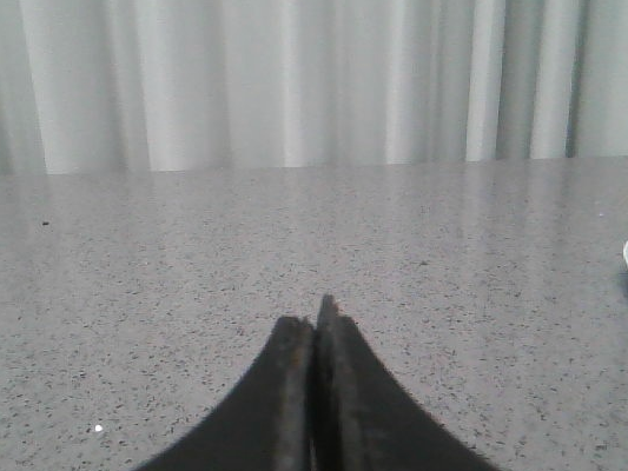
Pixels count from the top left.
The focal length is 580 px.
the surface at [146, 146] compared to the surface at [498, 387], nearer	surface at [498, 387]
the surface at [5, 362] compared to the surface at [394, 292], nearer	surface at [5, 362]
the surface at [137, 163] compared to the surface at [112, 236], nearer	surface at [112, 236]
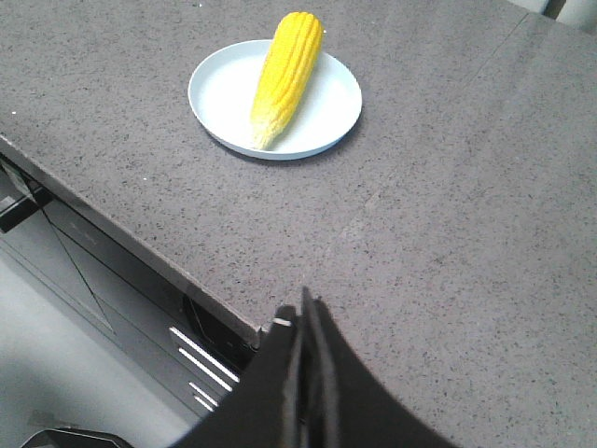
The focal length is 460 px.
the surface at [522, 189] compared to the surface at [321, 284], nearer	surface at [321, 284]
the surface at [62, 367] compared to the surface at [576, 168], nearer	surface at [576, 168]
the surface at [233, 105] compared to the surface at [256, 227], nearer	surface at [256, 227]
